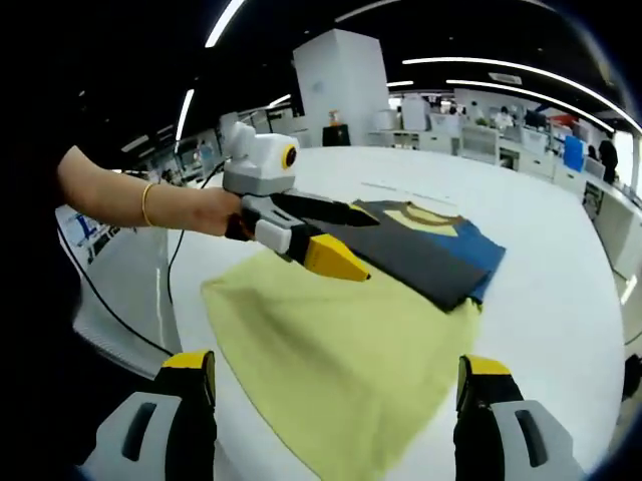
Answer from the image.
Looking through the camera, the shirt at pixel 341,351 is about 0.197 metres away.
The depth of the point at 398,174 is 0.629 metres.
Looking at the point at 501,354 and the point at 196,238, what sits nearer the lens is the point at 501,354.
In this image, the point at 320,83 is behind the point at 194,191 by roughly 2.193 metres.
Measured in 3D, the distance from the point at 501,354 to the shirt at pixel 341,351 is 0.168 metres.
